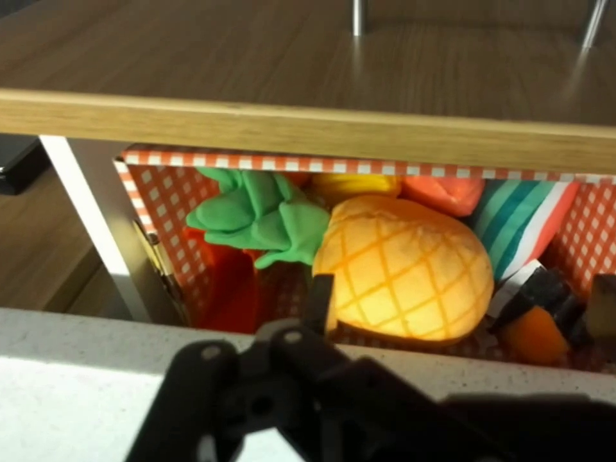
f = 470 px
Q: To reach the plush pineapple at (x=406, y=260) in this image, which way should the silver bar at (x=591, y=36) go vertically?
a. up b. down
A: b.
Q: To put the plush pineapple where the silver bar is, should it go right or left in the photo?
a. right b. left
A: a.
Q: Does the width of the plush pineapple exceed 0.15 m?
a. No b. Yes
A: a.
